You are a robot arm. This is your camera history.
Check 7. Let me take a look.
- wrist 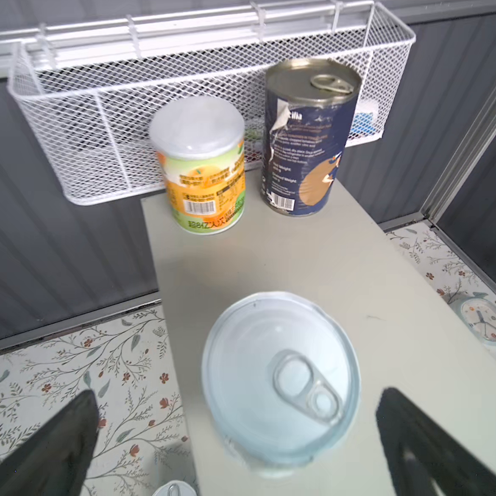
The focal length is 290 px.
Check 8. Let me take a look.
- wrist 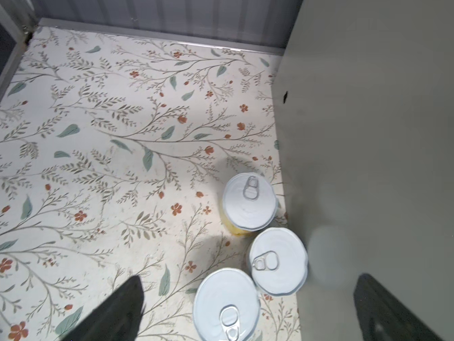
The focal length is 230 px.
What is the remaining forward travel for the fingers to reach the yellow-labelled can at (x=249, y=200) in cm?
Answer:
about 18.9cm
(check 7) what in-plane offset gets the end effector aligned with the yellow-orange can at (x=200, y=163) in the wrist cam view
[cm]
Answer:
left: 2.5cm, then up: 4.0cm
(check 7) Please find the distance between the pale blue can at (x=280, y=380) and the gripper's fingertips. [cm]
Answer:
about 4.8cm
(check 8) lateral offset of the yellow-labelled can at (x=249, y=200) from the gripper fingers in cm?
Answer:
right: 0.4cm
